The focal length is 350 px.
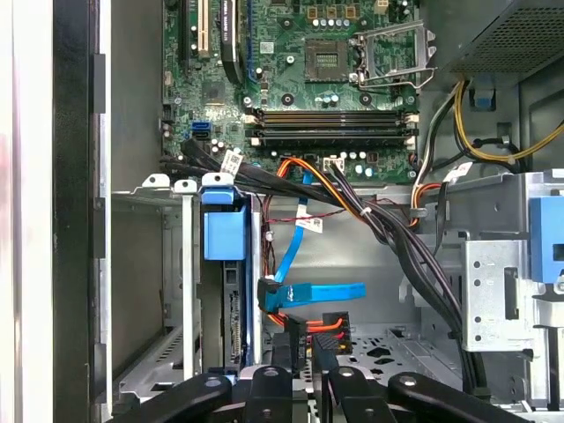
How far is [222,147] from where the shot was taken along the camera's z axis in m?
0.33

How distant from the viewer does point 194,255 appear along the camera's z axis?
0.661ft

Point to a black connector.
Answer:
[333,319]

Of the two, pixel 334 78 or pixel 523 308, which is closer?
pixel 523 308

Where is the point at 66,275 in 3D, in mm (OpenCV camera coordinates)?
(-108, 31, 176)

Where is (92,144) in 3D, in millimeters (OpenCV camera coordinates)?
(-98, -37, 182)

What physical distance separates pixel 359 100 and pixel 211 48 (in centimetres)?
15.2

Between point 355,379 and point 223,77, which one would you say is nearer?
point 355,379

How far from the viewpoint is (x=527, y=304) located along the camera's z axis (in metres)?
0.19

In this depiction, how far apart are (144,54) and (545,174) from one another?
30.0 centimetres

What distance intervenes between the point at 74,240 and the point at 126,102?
0.392 ft

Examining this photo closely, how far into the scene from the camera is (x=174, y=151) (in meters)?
0.34

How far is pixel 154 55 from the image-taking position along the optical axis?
0.32m

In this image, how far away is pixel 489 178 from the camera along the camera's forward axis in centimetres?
21.5

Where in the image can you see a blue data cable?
(313, 295)

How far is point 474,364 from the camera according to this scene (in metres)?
0.20

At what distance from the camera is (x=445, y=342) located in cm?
29.2

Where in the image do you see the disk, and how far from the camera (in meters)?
[222, 233], 0.194 meters

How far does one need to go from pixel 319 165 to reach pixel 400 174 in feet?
0.28

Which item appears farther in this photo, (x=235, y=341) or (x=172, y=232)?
(x=172, y=232)
